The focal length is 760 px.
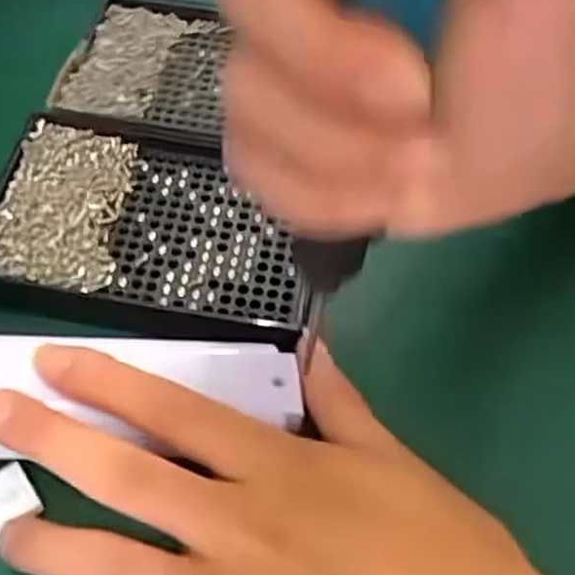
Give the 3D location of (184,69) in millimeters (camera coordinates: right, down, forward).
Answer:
(-51, -109, 371)

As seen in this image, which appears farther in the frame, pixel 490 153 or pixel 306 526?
pixel 306 526

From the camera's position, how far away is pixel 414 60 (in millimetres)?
164

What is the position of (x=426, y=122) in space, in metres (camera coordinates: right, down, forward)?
(0.031, -0.037, 0.171)

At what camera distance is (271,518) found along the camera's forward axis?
23.0 centimetres

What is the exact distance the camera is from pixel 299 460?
0.24 m

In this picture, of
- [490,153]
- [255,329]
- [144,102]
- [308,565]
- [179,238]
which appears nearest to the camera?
[490,153]

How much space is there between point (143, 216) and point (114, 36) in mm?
110

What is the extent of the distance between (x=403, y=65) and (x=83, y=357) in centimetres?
14.6

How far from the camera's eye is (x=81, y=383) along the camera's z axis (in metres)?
0.25

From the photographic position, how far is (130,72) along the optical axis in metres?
0.36

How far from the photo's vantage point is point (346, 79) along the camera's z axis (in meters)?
0.16

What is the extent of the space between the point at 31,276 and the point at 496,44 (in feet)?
0.65

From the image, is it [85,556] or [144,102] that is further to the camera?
[144,102]

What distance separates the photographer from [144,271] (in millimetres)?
308

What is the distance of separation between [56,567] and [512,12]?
19.4cm

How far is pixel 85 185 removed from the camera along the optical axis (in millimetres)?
322

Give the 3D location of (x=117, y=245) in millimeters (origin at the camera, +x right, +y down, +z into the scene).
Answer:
(-71, -18, 314)

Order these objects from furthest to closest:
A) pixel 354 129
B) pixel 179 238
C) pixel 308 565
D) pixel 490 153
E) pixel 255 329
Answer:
1. pixel 179 238
2. pixel 255 329
3. pixel 308 565
4. pixel 490 153
5. pixel 354 129

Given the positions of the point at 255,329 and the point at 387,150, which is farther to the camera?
the point at 255,329

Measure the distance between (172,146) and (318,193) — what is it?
0.568ft

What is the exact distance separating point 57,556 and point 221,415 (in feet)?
0.21

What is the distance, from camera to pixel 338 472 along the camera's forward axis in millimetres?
238
